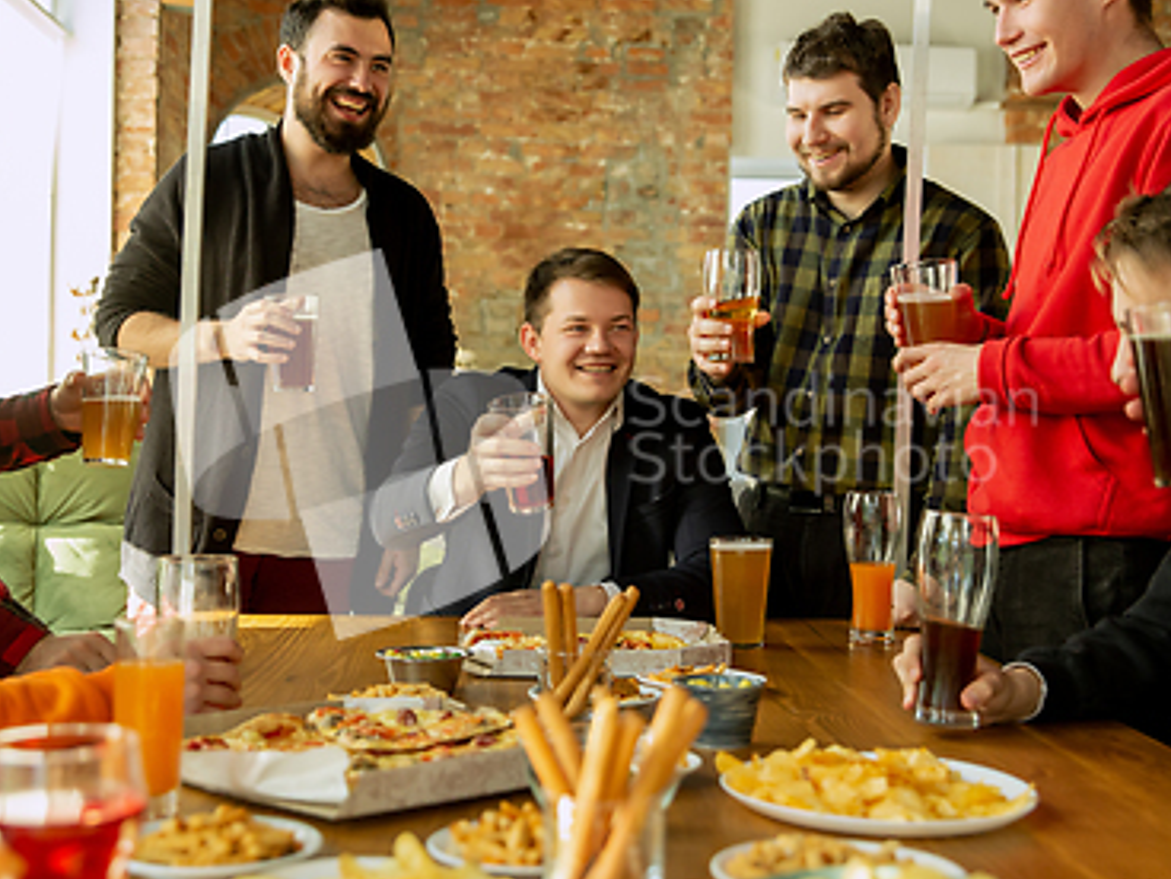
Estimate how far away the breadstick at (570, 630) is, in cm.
134.9
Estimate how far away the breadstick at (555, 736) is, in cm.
79.9
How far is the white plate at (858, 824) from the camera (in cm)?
97.9
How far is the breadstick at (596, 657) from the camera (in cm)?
128.4
